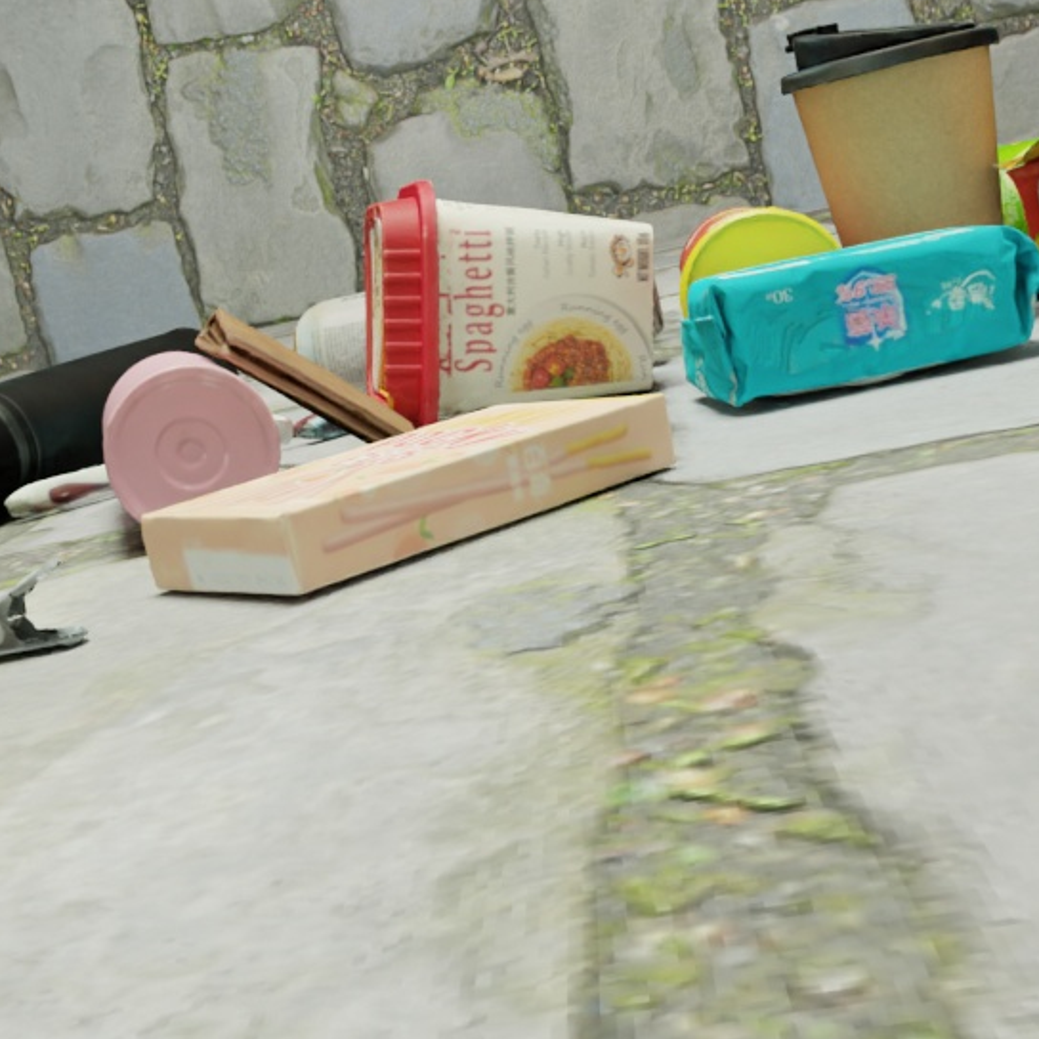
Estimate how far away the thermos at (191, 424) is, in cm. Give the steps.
Edges: (104, 465), (270, 410)
True span parallel to the image plane ≈ 7.3 cm
Apparent span = sqrt((270 - 104)^2 + (465 - 410)^2) = 175 px
Focal length ≈ 1750 px
Depth = focal length * true span / apparent span = 1750 * 7.3 / 175 = 73.0 cm
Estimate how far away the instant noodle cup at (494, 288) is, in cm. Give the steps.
Edges: (366, 303), (658, 303)
True span parallel to the image plane ≈ 13.6 cm
Apparent span = 658 - 366 = 292 px
Depth = focal length * true span / apparent span = 1750 * 13.6 / 292 = 81.5 cm
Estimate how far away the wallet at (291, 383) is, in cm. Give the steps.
Edges: (204, 326), (400, 434)
True span parallel to the image plane ≈ 9.1 cm
Apparent span = sqrt((400 - 204)^2 + (434 - 326)^2) = 224 px
Depth = focal length * true span / apparent span = 1750 * 9.1 / 224 = 71.1 cm
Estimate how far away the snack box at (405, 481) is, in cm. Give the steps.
Edges: (152, 576), (668, 417)
True span parallel to the image plane ≈ 17.3 cm
Apparent span = sqrt((668 - 152)^2 + (576 - 417)^2) = 540 px
Depth = focal length * true span / apparent span = 1750 * 17.3 / 540 = 56.1 cm
